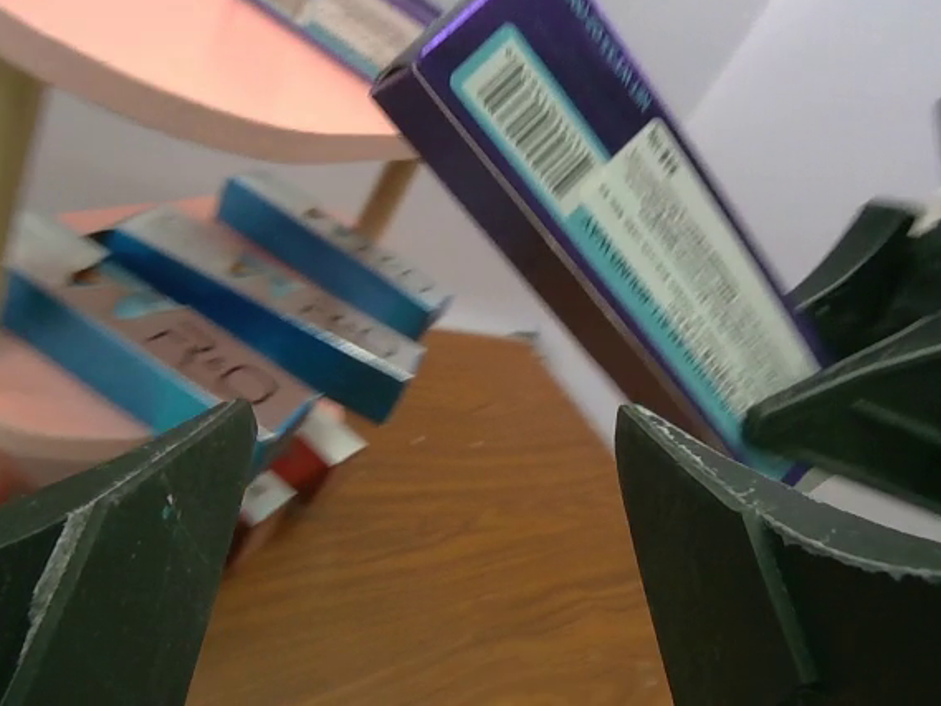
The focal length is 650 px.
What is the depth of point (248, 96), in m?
0.245
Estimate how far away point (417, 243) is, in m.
0.899
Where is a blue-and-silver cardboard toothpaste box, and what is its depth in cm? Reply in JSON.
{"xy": [521, 98], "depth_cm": 15.4}
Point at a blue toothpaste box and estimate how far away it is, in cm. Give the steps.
Location: (349, 357)
Opposite edges: (126, 220), (404, 389)
Size in pixels = √((404 - 126)² + (389 - 220)²) = 325 px
Actual size ≈ 18.6 cm
Depth = focal length × actual size / size in pixels = 650 × 18.6 / 325 = 37.2 cm
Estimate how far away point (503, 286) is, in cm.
104.4
